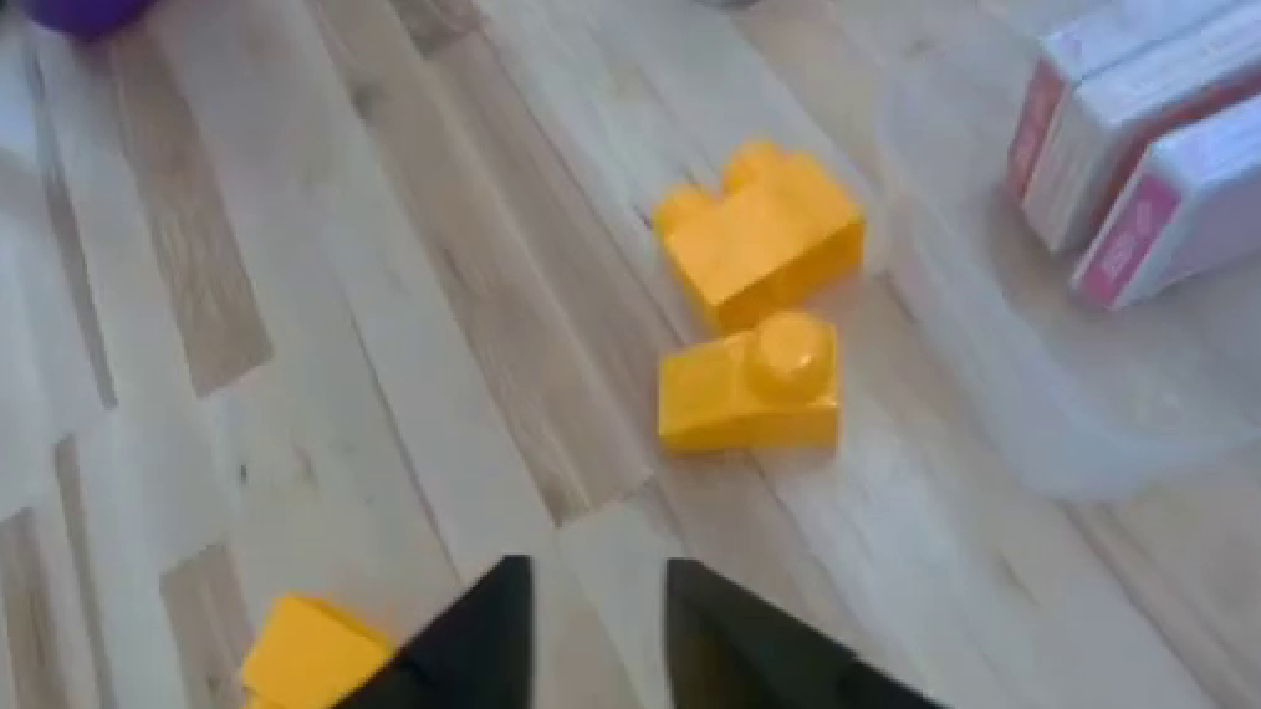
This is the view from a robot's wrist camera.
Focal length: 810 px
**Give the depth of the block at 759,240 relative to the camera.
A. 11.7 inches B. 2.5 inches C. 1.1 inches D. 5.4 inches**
A

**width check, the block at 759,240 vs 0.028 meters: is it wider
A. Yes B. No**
A

